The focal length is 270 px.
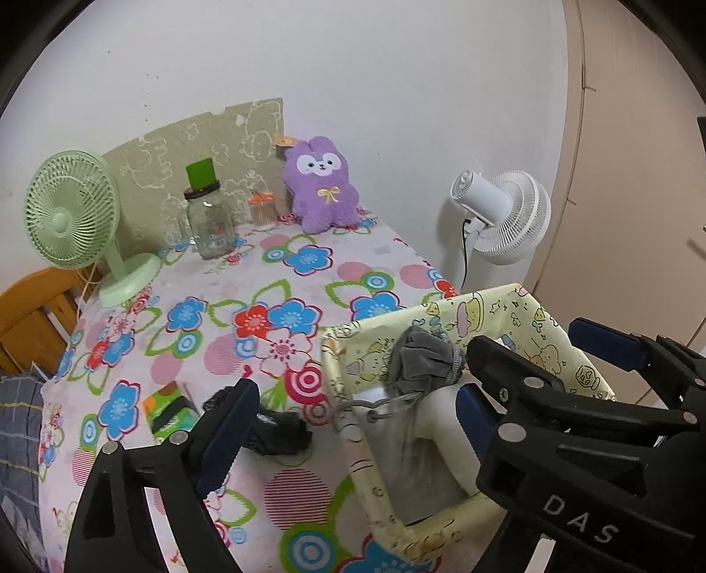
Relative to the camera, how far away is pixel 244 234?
1.757 feet

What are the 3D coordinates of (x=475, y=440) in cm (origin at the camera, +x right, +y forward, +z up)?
(4.3, 8.2, -4.7)

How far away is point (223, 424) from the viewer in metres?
0.079

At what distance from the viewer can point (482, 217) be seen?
2.093ft

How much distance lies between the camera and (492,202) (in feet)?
1.947

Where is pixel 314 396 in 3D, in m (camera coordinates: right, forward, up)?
(-0.041, 0.260, -0.089)

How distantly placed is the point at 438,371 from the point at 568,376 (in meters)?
0.120

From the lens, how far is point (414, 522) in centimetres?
15.8

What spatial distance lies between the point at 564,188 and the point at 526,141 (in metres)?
0.274

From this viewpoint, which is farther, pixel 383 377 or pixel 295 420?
pixel 383 377

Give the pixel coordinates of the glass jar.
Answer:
[209,220]

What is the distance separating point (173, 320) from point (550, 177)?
1322 millimetres

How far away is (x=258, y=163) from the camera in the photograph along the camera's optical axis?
0.515 m

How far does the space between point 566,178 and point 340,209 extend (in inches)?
38.26

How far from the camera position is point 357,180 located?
63.0cm

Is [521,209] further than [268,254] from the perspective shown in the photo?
Yes

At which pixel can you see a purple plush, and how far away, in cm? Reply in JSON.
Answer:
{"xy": [319, 185], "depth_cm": 48.4}

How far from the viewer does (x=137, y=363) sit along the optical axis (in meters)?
0.282
